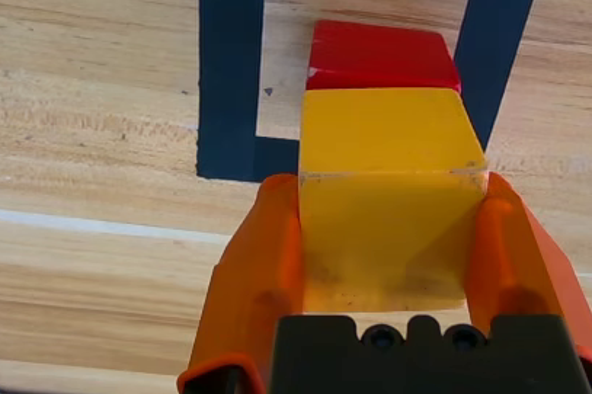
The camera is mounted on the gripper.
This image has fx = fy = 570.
Is the plain yellow cube at (393, 173) narrow enough to be grasped by fingers that can open only to 9 cm? Yes or no?
yes
How do I get the plain yellow cube at (393, 173) to the location of the red cube at (354, 54)? Answer in camera directions: left/right, up/down, forward/back. Roughly is fine.
1 cm to the left, then 3 cm up, then 4 cm forward
